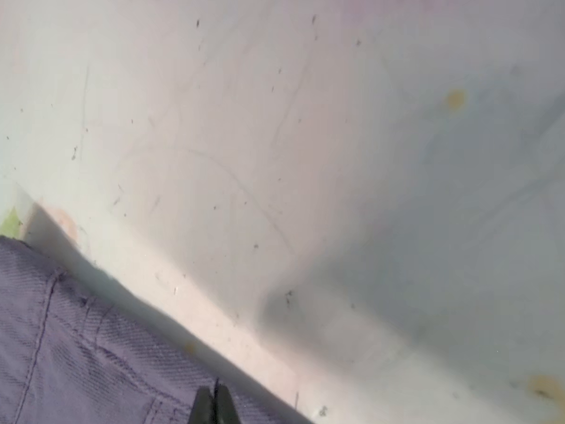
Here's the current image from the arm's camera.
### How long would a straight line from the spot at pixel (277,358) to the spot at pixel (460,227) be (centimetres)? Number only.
6.8

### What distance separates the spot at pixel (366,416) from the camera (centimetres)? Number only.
10.9

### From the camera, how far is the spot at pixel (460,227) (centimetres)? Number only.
10.0

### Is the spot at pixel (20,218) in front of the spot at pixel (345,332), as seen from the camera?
No

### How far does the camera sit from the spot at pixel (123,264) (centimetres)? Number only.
12.3

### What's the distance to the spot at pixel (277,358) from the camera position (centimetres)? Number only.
11.3

